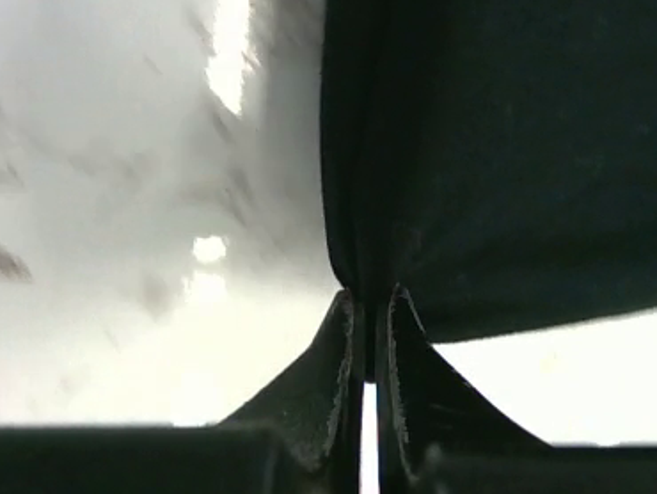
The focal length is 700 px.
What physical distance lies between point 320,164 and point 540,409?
5.28 inches

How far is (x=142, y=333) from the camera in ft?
0.527

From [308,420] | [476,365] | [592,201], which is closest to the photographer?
[308,420]

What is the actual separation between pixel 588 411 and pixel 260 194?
164mm

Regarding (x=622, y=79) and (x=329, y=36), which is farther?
(x=622, y=79)

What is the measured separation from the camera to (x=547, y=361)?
227mm

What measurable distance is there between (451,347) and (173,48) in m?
0.118

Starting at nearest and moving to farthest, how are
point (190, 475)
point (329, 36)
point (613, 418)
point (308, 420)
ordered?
point (190, 475) < point (308, 420) < point (329, 36) < point (613, 418)

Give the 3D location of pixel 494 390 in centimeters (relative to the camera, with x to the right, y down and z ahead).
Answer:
(5.4, 4.6, 22.4)

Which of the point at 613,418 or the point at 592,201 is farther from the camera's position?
the point at 613,418

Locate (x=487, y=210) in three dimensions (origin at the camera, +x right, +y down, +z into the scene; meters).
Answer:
(0.042, -0.010, 0.179)

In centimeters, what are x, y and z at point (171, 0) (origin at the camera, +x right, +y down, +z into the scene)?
(-2.9, -4.5, 12.9)

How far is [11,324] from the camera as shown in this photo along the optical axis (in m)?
0.147

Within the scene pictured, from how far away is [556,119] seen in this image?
0.577 ft

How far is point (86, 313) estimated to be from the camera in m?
0.153

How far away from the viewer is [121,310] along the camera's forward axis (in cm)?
15.6

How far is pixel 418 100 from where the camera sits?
159 millimetres

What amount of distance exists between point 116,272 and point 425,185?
0.242ft

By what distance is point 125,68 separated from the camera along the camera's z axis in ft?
0.431

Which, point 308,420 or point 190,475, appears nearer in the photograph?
point 190,475

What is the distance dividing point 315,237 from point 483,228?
4.6 centimetres

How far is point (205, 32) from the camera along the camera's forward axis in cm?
13.4
